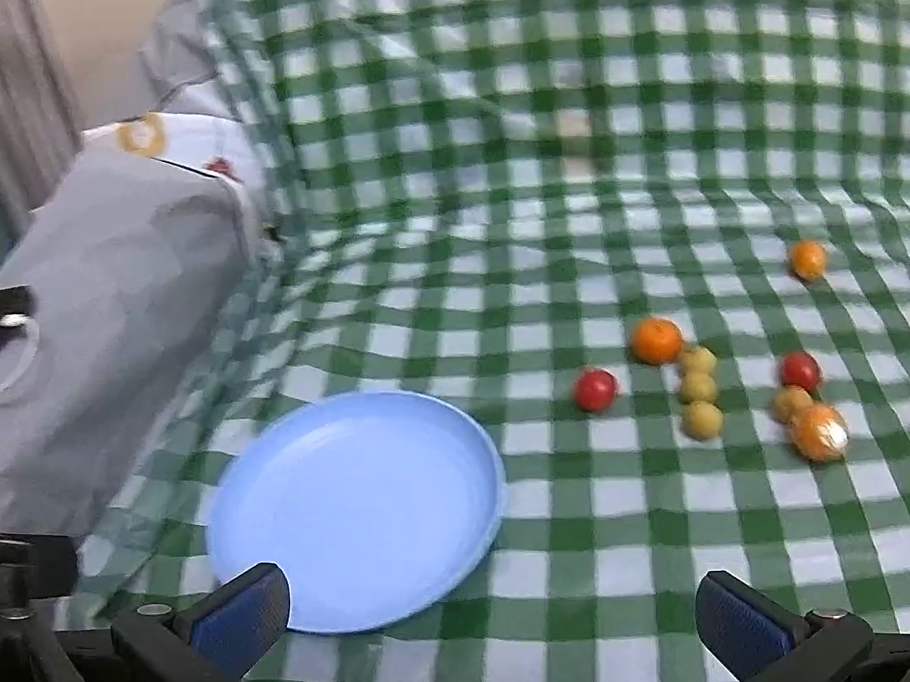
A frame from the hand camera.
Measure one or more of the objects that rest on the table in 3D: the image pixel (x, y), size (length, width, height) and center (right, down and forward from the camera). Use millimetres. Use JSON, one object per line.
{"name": "orange fruit", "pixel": [820, 433], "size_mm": [38, 30, 26], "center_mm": [245, 58, 369]}
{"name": "light blue plate", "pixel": [372, 507], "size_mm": [191, 183, 21], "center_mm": [-66, 105, 402]}

